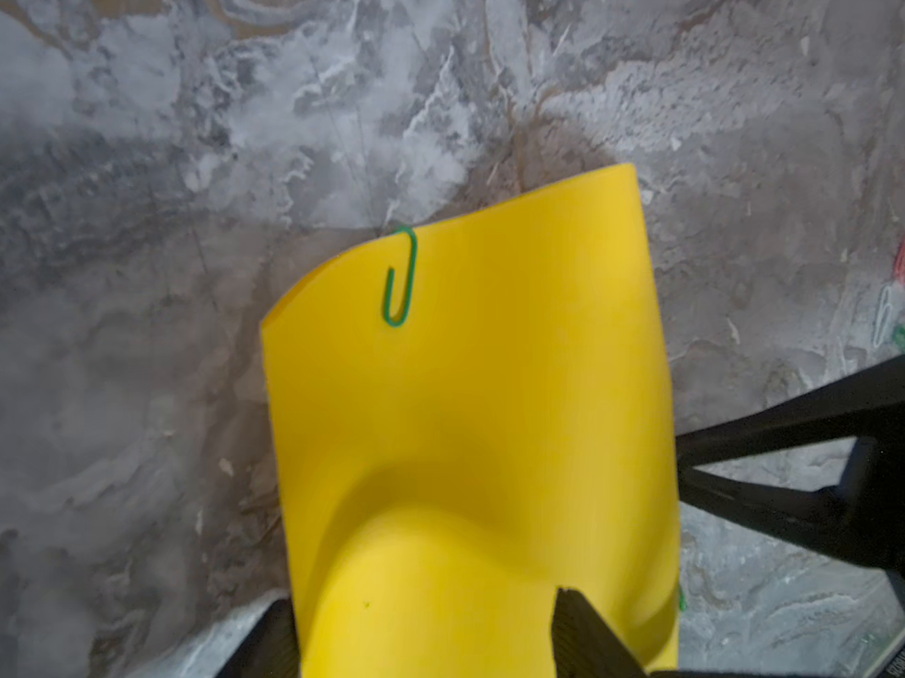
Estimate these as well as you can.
relative position of the green paperclip near 391,319 wrt fingertips in gripper coords

0.3 inches left, 1.8 inches up, 1.4 inches forward

I need to point straight at the yellow sheet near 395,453. How much left/right, how much up/down?

0.3 inches left, 0.7 inches up

